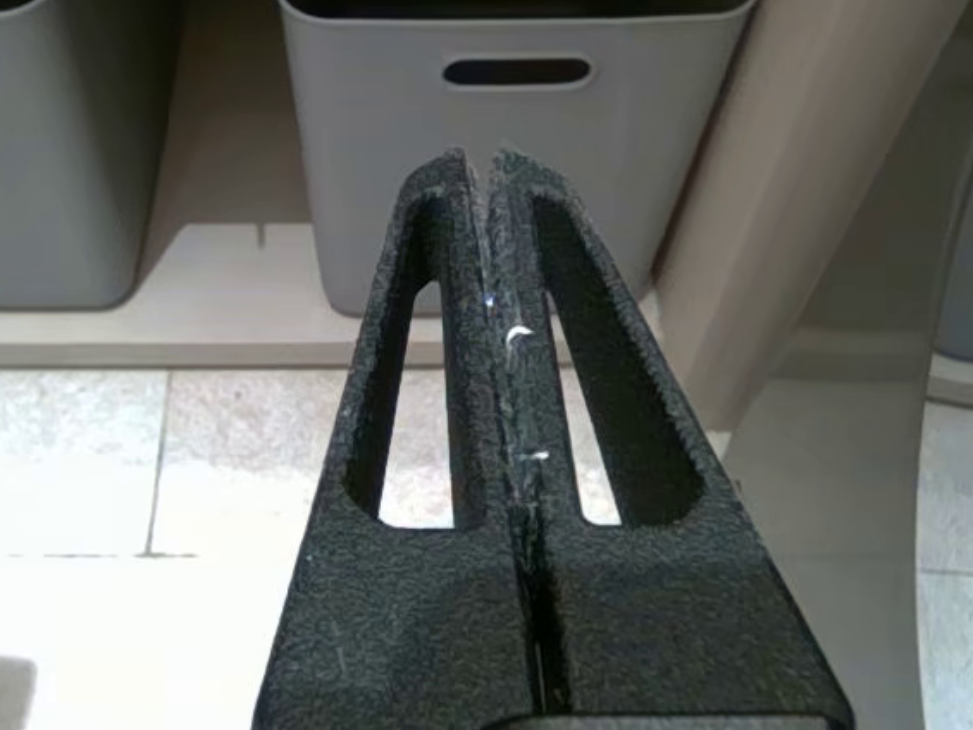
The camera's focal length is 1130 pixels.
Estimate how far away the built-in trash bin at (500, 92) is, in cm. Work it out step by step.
Actual size: about 23.5 cm
Edge pixels: (295, 96), (717, 88)
Size in pixels = sqrt((717 - 295)^2 + (96 - 88)^2) = 422 px
Distance = focal length * actual size / size in pixels = 1130 * 23.5 / 422 = 62.9 cm
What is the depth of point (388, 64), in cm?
60.2
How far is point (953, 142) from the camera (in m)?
0.402
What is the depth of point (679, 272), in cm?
76.0
